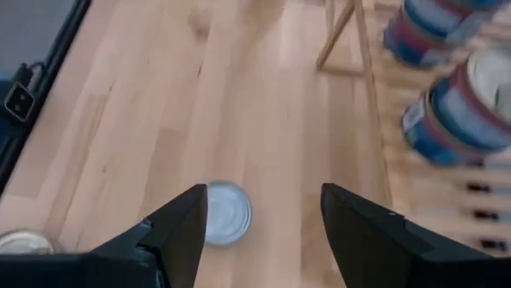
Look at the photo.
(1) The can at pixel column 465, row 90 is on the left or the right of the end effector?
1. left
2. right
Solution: 2
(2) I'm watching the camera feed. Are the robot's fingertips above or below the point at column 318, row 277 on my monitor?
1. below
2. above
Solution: 2
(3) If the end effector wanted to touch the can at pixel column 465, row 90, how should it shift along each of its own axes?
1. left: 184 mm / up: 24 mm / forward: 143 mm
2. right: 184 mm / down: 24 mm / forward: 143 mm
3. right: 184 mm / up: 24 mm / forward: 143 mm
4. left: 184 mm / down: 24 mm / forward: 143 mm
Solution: 3
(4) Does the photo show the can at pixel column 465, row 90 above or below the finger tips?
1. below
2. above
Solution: 2
